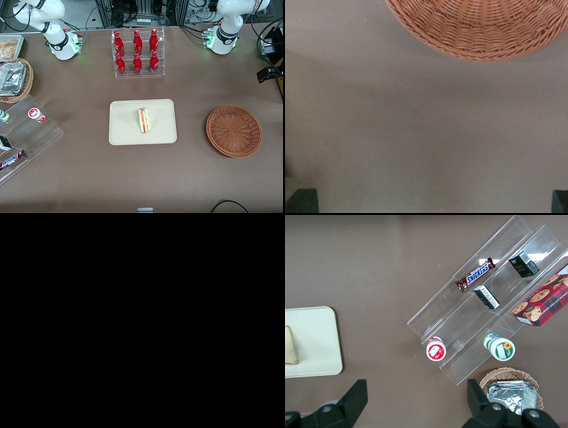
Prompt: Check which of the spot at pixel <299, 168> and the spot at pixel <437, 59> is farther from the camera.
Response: the spot at pixel <299, 168>

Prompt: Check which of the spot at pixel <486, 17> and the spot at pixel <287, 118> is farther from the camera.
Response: the spot at pixel <287, 118>

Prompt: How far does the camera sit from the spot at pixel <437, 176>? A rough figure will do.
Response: 697 millimetres

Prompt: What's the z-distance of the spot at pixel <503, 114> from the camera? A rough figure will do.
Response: 626 millimetres

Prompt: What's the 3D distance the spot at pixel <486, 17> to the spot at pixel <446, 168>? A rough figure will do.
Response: 270 millimetres

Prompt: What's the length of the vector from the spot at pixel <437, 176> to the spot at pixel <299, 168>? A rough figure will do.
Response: 249 millimetres

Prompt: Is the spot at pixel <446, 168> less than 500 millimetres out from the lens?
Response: no

